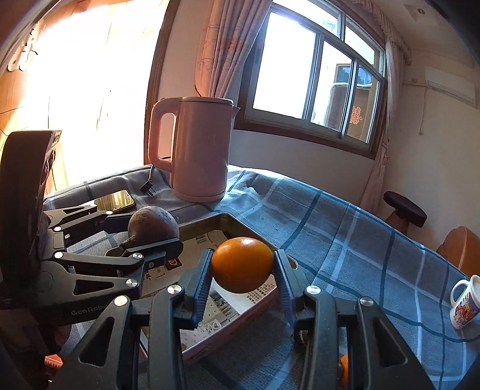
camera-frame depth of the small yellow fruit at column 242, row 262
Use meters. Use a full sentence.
Relative to the camera, the small yellow fruit at column 242, row 262 sits at a depth of 0.10 m.
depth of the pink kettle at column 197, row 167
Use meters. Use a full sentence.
Relative to the camera, the pink kettle at column 197, row 167 sits at a depth of 0.38 m.
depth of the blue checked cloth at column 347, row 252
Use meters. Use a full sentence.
Relative to the camera, the blue checked cloth at column 347, row 252 sits at a depth of 0.31 m.
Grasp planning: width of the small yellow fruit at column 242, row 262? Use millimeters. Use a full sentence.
The estimated width of the small yellow fruit at column 242, row 262 is 37 mm.
